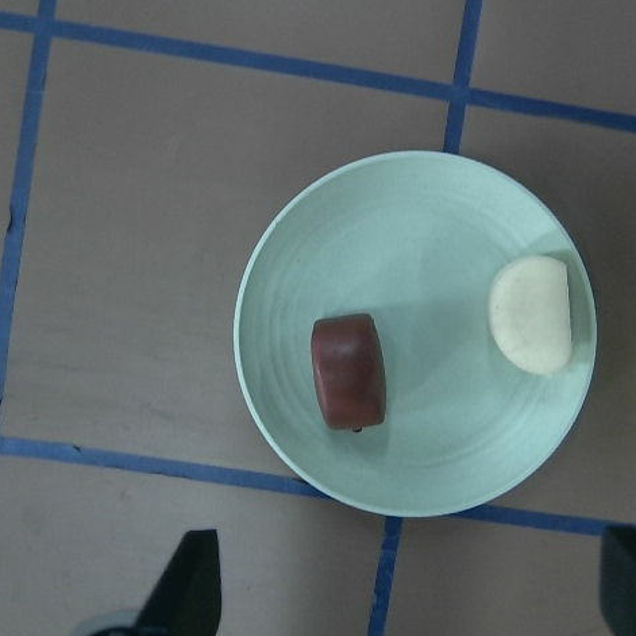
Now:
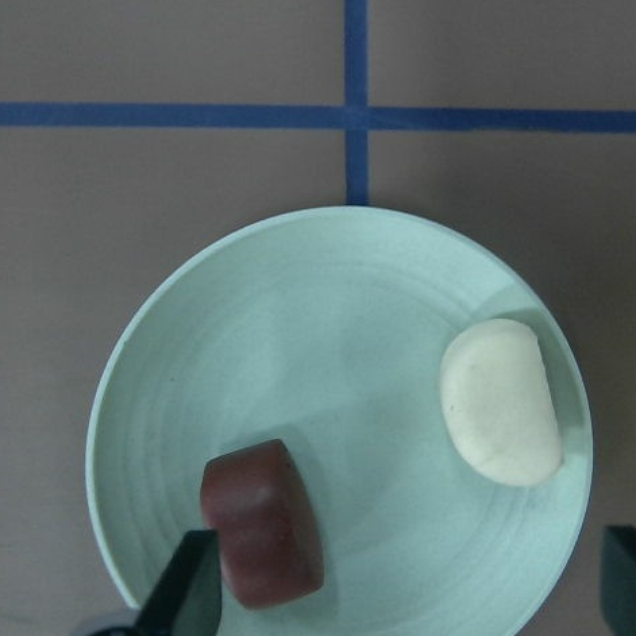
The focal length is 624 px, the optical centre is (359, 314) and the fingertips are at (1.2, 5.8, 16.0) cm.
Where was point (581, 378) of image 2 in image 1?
[594, 306]
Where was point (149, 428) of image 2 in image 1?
[276, 292]
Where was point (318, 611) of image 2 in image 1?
[372, 448]
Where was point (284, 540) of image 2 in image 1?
[364, 379]
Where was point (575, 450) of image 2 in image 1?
[582, 360]
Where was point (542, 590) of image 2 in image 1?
[540, 457]
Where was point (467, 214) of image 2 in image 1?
[530, 177]
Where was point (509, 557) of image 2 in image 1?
[520, 434]
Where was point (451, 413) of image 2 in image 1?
[495, 311]
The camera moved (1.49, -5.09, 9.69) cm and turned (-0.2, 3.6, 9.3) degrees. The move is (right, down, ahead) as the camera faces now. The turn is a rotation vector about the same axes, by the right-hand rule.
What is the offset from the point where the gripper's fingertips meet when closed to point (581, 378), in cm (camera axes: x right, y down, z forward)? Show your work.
Same point in image 1: (594, 306)
Lens distortion: small
With the camera's turn undone = (594, 306) rotated by (0.2, -3.6, -9.3) degrees = (546, 270)
Parallax in y = 270 - 378 = -108 px
Pixels from centre = 270 - 314 = -44 px
Depth = (focal length · move down - pixels from centre · move ahead) / parallax = (624 · (-5.09) - (-44) · 9.69) / (-108) = (-3176.16 - (-426.36)) / (-108) = -2749.8 / (-108) = 25.5 cm
Right of the camera = (x - centre x) · depth / focal length = (581 - 359) · 25.5 / 624 = 9.1 cm
Down from the camera = (y - centre y) · depth / focal length = (378 - 314) · 25.5 / 624 = 2.6 cm
From the fingertips = (right, down, depth) - fingertips = (9.1, 2.6, 25.5) - (1.2, 5.8, 16.0) = (7.9, -3.2, 9.5) cm
If I closed now, would that point be between the fingertips? no
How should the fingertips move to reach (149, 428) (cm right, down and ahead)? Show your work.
Same point in image 1: (276, 292)
Lens distortion: small
With the camera's turn undone = (276, 292) rotated by (0.2, -3.6, -9.3) degrees = (233, 307)
Parallax in y = 307 - 428 = -121 px
Pixels from centre = 307 - 314 = -7 px
Depth = (focal length · move down - pixels from centre · move ahead) / parallax = (624 · (-5.09) - (-7) · 9.69) / (-121) = (-3176.16 - (-67.83)) / (-121) = -3108.33 / (-121) = 25.7 cm
Right of the camera = (x - centre x) · depth / focal length = (149 - 359) · 25.7 / 624 = -8.6 cm
Down from the camera = (y - centre y) · depth / focal length = (428 - 314) · 25.7 / 624 = 4.7 cm
From the fingertips = (right, down, depth) - fingertips = (-8.6, 4.7, 25.7) - (1.2, 5.8, 16.0) = (-9.8, -1.1, 9.7) cm
If I closed now, would that point be between the fingertips? no
